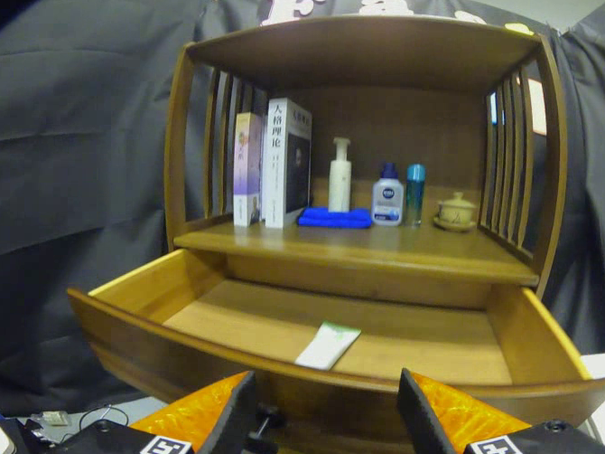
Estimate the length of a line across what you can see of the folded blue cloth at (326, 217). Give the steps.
Physical size ~ 13.6 cm
Opposite edges: (298, 217), (371, 219)
Size in pixels = sqrt((371 - 298)**2 + (219 - 217)**2) = 73 px
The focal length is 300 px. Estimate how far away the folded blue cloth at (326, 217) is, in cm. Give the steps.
Distance = focal length * physical size / size in pixels = 300 * 13.6 / 73 = 55.9 cm
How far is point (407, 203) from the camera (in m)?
0.570
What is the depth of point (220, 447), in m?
0.077
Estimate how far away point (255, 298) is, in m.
0.488
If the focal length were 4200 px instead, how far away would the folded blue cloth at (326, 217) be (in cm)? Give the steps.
Distance = focal length * physical size / size in pixels = 4200 * 13.6 / 73 = 782.5 cm
